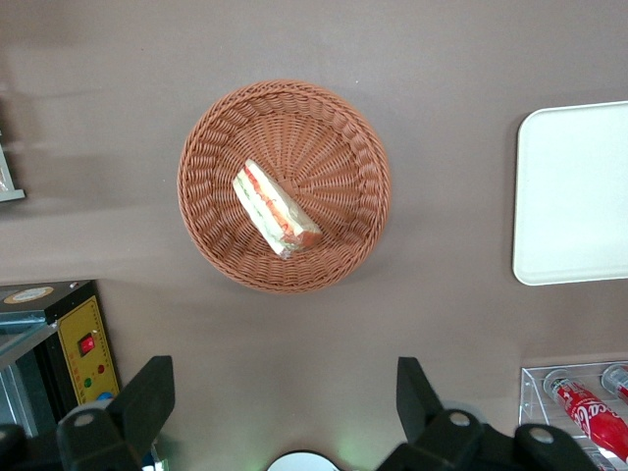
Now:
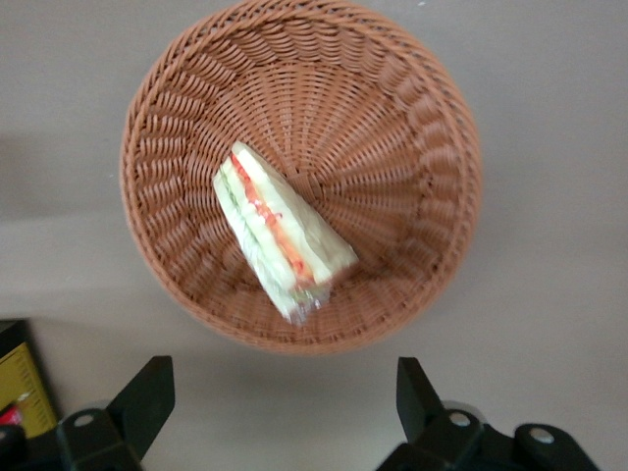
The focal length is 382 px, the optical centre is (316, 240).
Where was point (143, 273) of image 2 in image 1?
[181, 245]
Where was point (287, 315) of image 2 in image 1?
[279, 254]
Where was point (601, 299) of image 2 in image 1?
[477, 261]
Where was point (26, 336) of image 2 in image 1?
[95, 291]
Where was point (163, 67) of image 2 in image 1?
[208, 116]
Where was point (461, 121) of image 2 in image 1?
[377, 148]
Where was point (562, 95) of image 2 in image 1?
[440, 135]
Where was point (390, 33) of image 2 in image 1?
[336, 101]
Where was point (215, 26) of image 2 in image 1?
[239, 94]
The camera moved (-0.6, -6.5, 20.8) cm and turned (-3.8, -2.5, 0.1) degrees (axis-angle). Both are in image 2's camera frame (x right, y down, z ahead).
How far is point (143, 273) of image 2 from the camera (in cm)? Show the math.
In image 1: (181, 245)
Lens distortion: small
Without the rotation = (181, 245) rotated by (3.8, 2.5, -0.1) degrees = (199, 220)
Shift in x = 199 - 143 = 56 px
Pixels from centre = 199 - 316 = -117 px
Depth = (focal length × move right - pixels from centre × move ahead) / shift = (382 × (-0.6) - (-117) × 20.8) / 56 = (-229.2 - (-2433.6)) / 56 = 2204.4 / 56 = 39.4 cm
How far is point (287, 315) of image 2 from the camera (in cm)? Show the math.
In image 1: (279, 254)
Lens distortion: small
Without the rotation = (279, 254) rotated by (3.8, 2.5, -0.1) degrees = (296, 229)
Shift in y = 229 - 315 = -86 px
Pixels from centre = 229 - 240 = -11 px
Depth = (focal length × move down - pixels from centre × move ahead) / shift = (382 × (-6.5) - (-11) × 20.8) / (-86) = (-2483 - (-228.8)) / (-86) = -2254.2 / (-86) = 26.2 cm
